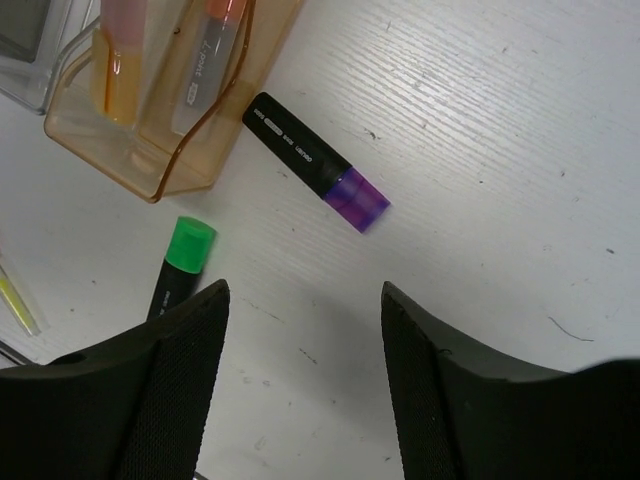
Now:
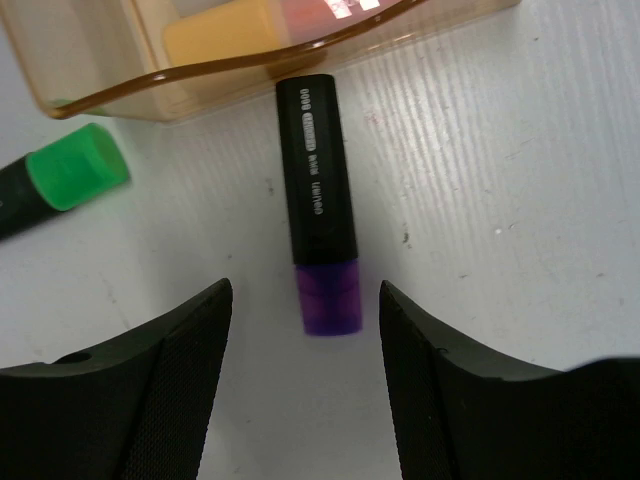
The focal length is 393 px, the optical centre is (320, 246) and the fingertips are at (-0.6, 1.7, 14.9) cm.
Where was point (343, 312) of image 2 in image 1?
[366, 205]
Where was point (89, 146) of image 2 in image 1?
[186, 226]
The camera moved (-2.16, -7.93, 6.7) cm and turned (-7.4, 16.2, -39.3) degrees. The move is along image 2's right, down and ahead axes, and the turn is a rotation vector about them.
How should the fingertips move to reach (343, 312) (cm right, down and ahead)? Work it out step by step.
Same point in image 1: (366, 205)
Lens distortion: small
With the camera's turn undone = (366, 205) rotated by (7.4, -16.2, 39.3) degrees = (296, 159)
Shift in y = 159 − 312 = -153 px
Pixels from centre = 159 − 246 = -87 px
Depth = (focal length × move down − pixels from centre × move ahead) / shift = (393 × (-7.93) − (-87) × 6.7) / (-153) = (-3116.49 − (-582.9)) / (-153) = -2533.59 / (-153) = 16.6 cm
Right of the camera = (x − centre x) × depth / focal length = (343 − 320) × 16.6 / 393 = 1.0 cm
Down from the camera = (y − centre y) × depth / focal length = (312 − 246) × 16.6 / 393 = 2.8 cm
Offset = (right, down, depth) − fingertips = (1.0, 2.8, 16.6) − (-0.6, 1.7, 14.9) = (1.6, 1.1, 1.7) cm
Is that point where the fingertips would close? no
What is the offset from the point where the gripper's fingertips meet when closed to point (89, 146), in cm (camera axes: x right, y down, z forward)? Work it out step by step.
Same point in image 1: (186, 226)
Lens distortion: small
With the camera's turn undone = (186, 226) rotated by (7.4, -16.2, 39.3) degrees = (120, 36)
Shift in y = 36 − 146 = -110 px
Pixels from centre = 36 − 246 = -210 px
Depth = (focal length × move down − pixels from centre × move ahead) / shift = (393 × (-7.93) − (-210) × 6.7) / (-110) = (-3116.49 − (-1407)) / (-110) = -1709.49 / (-110) = 15.5 cm
Right of the camera = (x − centre x) × depth / focal length = (89 − 320) × 15.5 / 393 = -9.1 cm
Down from the camera = (y − centre y) × depth / focal length = (146 − 246) × 15.5 / 393 = -3.9 cm
Offset = (right, down, depth) − fingertips = (-9.1, -3.9, 15.5) − (-0.6, 1.7, 14.9) = (-8.5, -5.6, 0.6) cm
Is that point where the fingertips would close? no
